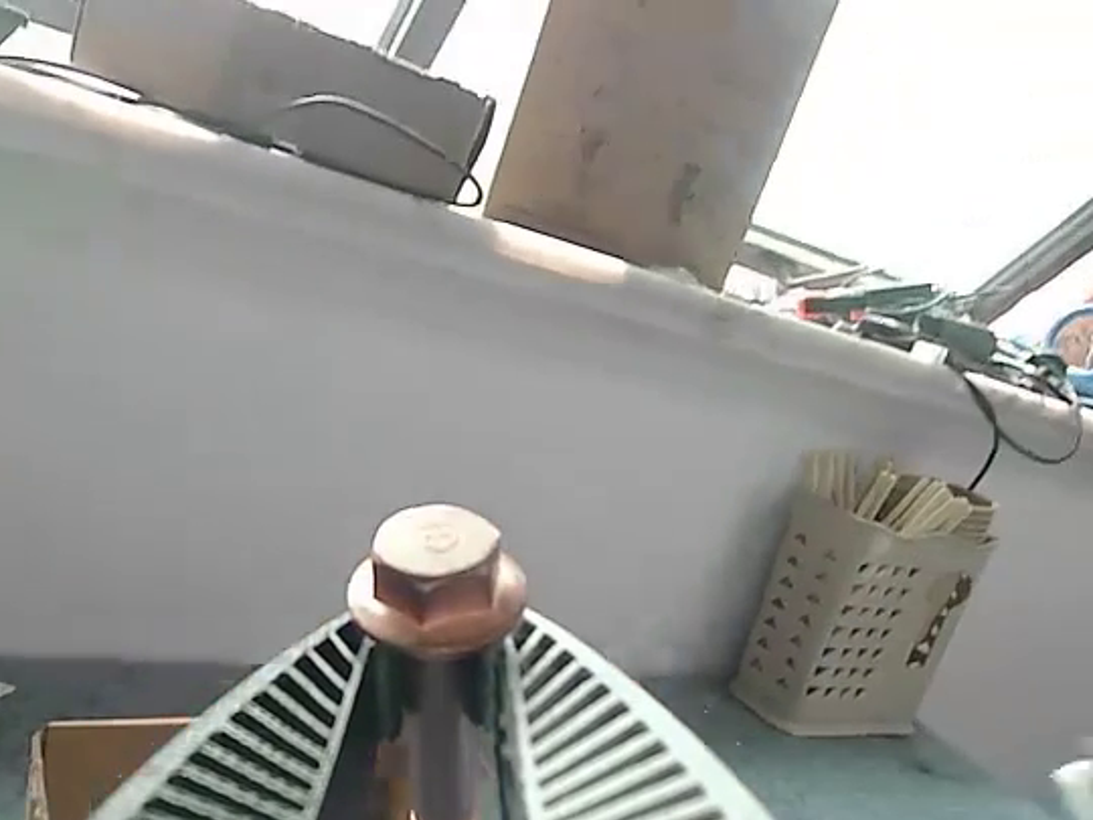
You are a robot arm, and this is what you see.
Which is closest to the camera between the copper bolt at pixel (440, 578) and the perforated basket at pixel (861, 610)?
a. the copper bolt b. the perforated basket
a
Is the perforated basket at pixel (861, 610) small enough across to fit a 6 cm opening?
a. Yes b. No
b
